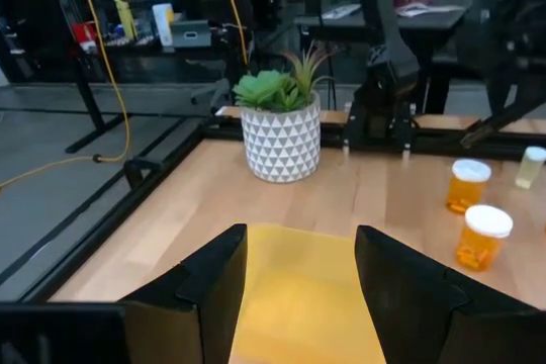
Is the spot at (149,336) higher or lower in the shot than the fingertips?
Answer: lower
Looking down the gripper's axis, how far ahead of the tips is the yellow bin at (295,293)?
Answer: ~0.211m
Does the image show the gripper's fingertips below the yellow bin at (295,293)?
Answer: no
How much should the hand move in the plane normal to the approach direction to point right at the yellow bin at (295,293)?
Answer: right: 0.014m, down: 0.187m
